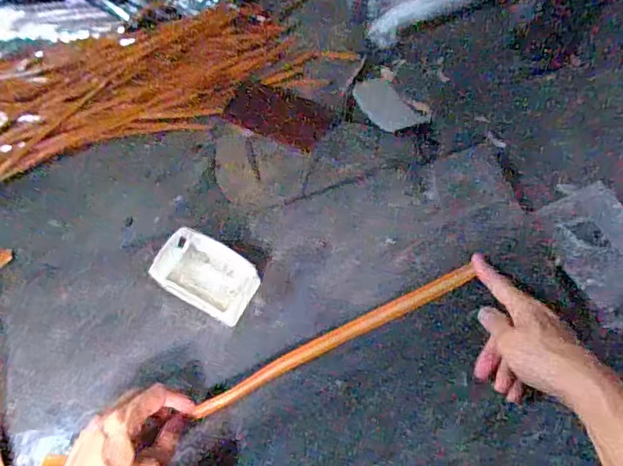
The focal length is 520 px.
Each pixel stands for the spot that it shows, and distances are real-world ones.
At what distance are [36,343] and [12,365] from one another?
3.3cm

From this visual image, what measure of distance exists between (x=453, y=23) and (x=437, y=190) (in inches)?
10.13

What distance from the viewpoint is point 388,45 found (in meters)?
0.733

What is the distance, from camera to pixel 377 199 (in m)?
0.620

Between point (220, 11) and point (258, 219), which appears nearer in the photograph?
point (258, 219)

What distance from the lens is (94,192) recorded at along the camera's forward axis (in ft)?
2.152

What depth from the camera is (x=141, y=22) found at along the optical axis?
76.8 cm

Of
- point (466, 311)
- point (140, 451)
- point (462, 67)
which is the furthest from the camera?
point (462, 67)

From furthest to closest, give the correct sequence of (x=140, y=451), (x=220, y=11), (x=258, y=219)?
(x=220, y=11), (x=258, y=219), (x=140, y=451)

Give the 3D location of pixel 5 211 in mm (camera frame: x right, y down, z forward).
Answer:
(-395, -28, 676)

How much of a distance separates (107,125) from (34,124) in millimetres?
102

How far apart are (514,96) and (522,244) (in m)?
0.221

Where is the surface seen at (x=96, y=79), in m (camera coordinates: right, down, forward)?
(-0.301, -0.215, 0.731)

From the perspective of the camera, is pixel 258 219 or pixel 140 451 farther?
pixel 258 219

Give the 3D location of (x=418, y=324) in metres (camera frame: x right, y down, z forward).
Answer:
(0.112, 0.096, 0.545)

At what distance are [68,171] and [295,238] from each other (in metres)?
0.319

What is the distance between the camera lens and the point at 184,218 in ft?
2.048

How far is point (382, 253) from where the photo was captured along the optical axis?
1.900 feet

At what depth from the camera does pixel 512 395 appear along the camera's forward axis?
481mm

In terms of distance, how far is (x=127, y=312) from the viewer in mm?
583

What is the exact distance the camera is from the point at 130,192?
65.2 centimetres

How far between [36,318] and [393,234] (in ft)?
1.345

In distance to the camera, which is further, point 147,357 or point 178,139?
point 178,139
